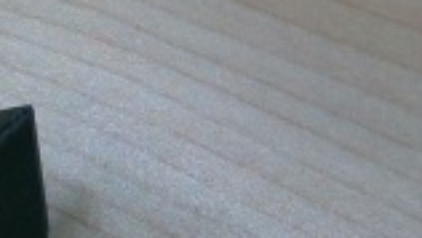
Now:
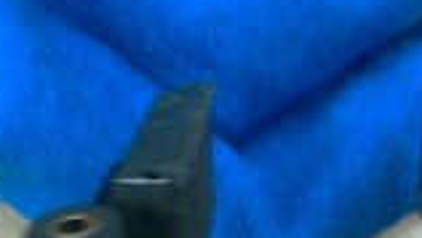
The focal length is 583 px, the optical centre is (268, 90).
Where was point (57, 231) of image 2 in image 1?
on the gripper
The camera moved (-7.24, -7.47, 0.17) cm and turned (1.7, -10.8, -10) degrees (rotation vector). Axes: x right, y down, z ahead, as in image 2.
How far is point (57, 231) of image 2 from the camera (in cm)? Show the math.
In image 1: it moves with the camera, so can't triangulate
Depth by eye ≈ 6.6 cm
